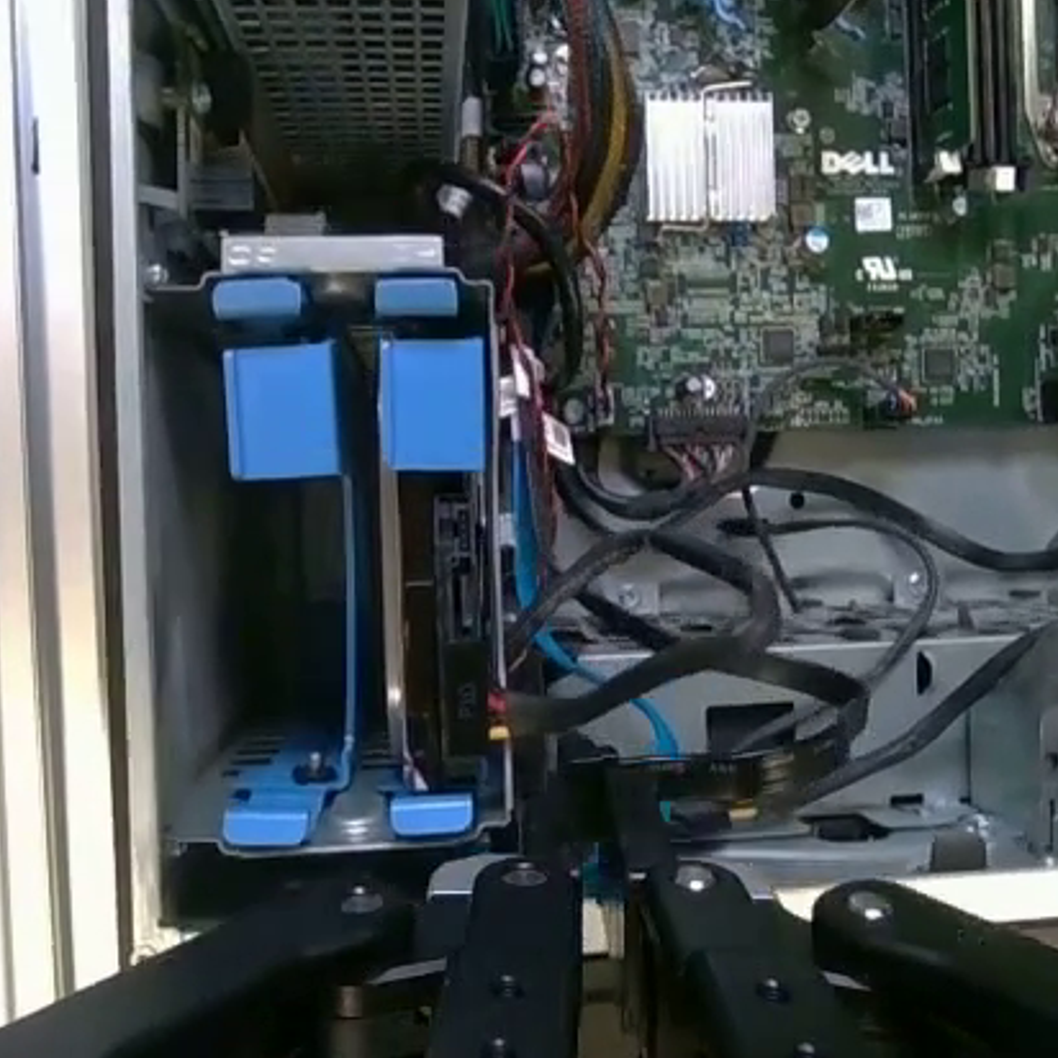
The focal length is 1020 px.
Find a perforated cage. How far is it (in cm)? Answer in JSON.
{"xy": [355, 50], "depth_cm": 22.9}
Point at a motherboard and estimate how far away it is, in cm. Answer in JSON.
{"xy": [987, 132], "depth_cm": 34.3}
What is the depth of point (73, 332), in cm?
34.9
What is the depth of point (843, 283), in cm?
35.2
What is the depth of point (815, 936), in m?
0.097
